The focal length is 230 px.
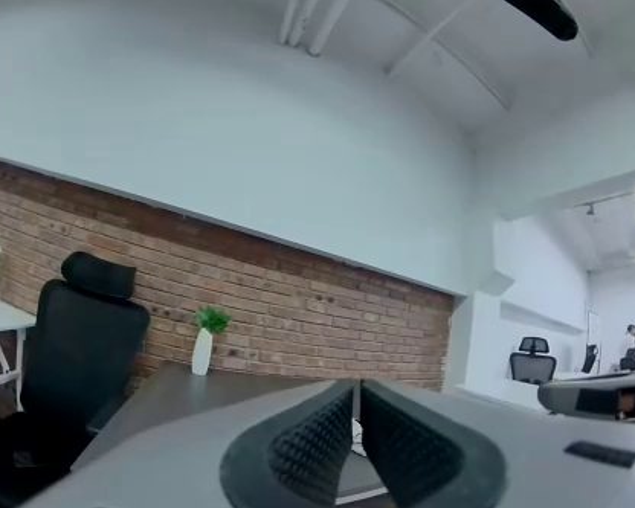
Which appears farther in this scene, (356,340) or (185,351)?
(356,340)

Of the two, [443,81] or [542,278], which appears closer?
[443,81]

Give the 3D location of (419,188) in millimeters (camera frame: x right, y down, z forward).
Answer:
(716, -483, 1524)

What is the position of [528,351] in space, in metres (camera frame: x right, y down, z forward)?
(2.321, 1.088, 1.791)

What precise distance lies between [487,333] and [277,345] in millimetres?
1599

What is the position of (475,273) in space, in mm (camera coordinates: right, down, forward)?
(1203, 144, 1508)

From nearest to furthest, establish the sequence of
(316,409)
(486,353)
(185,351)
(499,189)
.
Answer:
(316,409)
(185,351)
(486,353)
(499,189)

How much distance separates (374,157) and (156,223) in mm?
1308

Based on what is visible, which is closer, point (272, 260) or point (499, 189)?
point (272, 260)

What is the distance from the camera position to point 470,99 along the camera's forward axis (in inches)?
66.14

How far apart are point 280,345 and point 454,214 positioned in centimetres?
158.2

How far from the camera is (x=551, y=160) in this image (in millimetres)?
1191

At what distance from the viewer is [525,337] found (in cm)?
187.4

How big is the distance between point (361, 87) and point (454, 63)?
2.904ft

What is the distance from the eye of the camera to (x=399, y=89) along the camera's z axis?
1.69m

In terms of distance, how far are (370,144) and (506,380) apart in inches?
86.71

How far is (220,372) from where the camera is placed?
0.97 metres

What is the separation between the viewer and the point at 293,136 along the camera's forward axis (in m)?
1.24

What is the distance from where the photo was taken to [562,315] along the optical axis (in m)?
2.35

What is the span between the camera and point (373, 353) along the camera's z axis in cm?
132.1

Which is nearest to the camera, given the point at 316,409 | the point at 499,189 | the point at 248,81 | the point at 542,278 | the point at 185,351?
the point at 316,409

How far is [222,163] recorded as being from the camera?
42.49 inches

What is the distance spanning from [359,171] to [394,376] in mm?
1340
